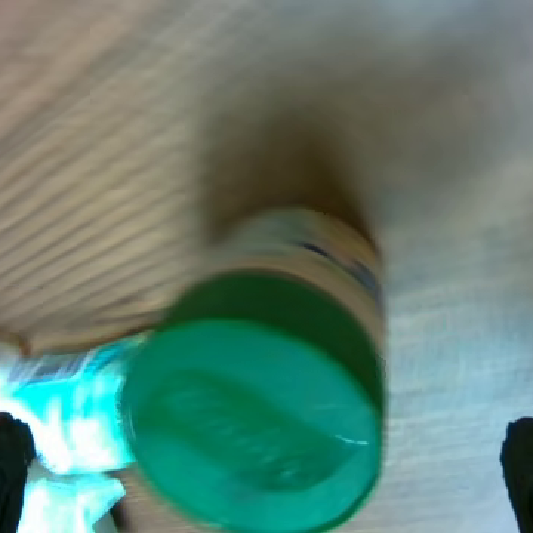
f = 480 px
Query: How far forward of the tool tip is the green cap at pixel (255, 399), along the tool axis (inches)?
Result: Roughly 0.4 in.
